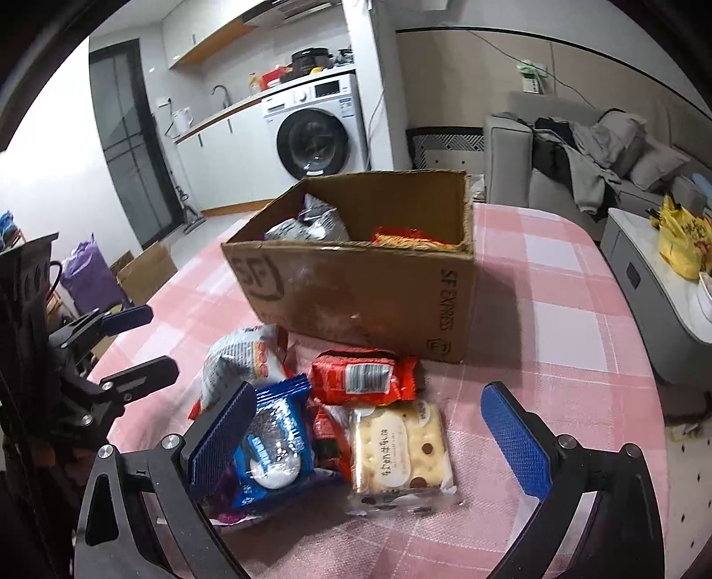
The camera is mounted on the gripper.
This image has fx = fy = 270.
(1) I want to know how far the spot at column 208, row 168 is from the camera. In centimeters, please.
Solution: Roughly 232.8 centimeters from the viewpoint.
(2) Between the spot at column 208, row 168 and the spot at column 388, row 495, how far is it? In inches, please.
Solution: About 128.4 inches apart.
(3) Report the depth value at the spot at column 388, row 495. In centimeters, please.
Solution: Maybe 15.8 centimeters.
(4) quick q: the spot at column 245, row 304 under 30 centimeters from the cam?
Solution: No.
